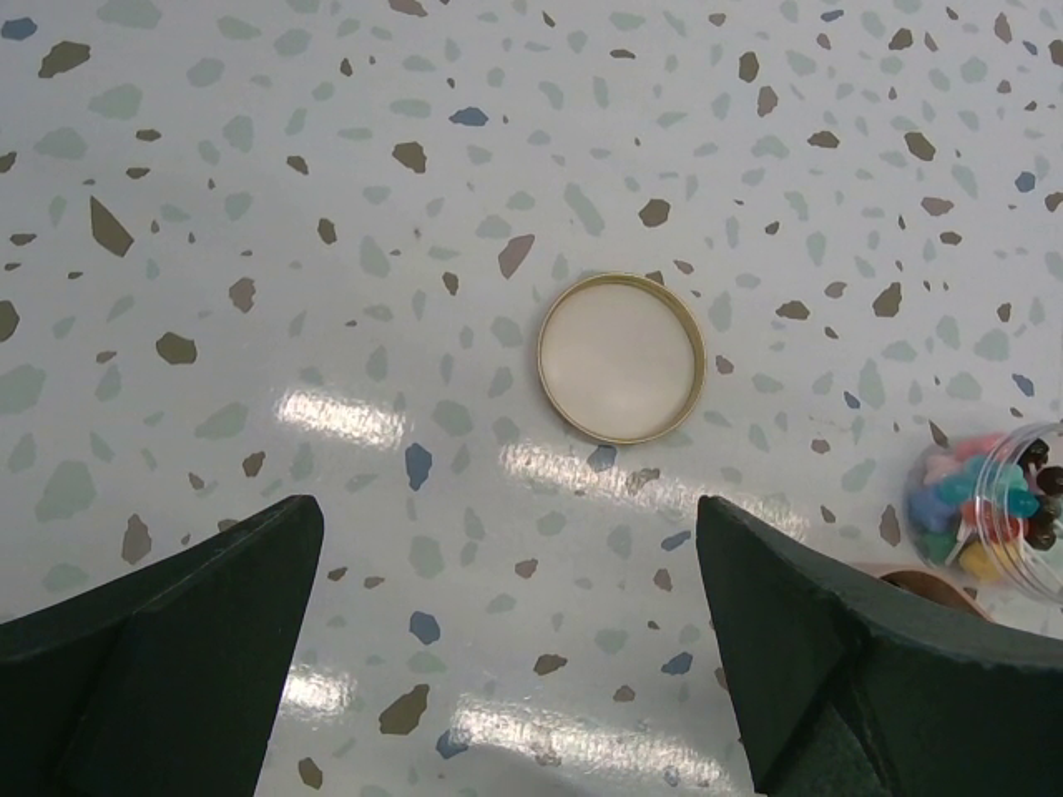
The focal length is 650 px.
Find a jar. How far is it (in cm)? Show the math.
Position in the image: (984, 497)
Endpoints: (983, 435), (983, 581)
Span in the image = 581 − 435 = 146 px
True span ≈ 7.0 cm
Distance = focal length × true span ÷ span in the image = 650 × 7.0 ÷ 146 = 31.2 cm
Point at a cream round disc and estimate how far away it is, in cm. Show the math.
Position in the image: (618, 361)
Endpoints: (576, 288), (657, 433)
Span in the image = √((657 − 576)² + (433 − 288)²) = 166 px
True span ≈ 8.4 cm
Distance = focal length × true span ÷ span in the image = 650 × 8.4 ÷ 166 = 32.9 cm
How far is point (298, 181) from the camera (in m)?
0.320
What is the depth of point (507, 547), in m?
0.304
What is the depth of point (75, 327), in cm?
29.2
